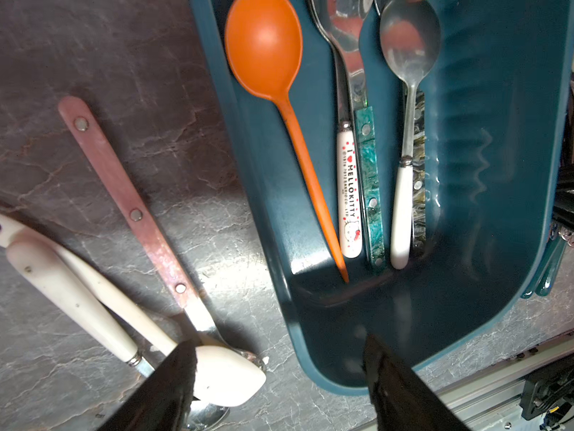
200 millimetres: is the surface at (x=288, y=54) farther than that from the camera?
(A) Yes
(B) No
B
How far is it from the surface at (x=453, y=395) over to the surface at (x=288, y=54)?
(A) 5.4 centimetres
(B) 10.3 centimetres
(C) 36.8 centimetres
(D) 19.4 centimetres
C
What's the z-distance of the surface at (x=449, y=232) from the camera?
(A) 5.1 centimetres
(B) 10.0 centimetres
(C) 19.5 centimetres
C
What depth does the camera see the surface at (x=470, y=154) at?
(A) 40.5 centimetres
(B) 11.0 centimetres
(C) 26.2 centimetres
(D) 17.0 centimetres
D
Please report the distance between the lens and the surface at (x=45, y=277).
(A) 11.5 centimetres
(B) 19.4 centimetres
A
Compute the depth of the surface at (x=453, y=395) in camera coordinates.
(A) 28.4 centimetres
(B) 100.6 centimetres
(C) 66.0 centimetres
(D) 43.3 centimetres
A
